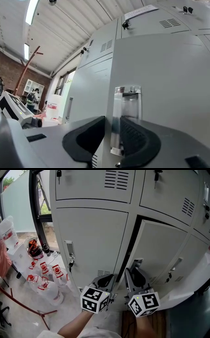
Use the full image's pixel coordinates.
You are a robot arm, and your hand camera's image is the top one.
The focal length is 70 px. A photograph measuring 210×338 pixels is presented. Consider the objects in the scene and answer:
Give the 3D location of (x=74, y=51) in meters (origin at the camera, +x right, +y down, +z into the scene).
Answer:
(-1.020, -1.084, 2.099)

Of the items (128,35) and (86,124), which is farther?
(128,35)

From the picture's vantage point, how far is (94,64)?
30.8cm

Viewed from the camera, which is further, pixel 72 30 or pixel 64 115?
pixel 72 30

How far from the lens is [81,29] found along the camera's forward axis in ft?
4.761

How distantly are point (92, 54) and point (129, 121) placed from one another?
0.367 meters

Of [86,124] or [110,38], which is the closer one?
[86,124]

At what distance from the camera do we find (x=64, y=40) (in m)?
1.751

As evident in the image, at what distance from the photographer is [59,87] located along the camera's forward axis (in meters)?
2.968

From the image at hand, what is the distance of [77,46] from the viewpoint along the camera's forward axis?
198.4cm

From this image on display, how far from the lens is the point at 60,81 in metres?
3.310

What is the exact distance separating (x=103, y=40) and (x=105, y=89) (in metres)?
0.313

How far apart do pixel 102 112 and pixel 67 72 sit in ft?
10.982

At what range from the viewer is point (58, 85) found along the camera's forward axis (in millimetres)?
3229

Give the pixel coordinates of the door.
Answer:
(175, 94)

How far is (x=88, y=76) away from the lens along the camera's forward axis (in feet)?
0.965

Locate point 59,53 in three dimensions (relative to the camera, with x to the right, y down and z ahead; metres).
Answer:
(-1.762, -1.142, 2.317)

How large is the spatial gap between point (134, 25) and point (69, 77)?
3016 millimetres
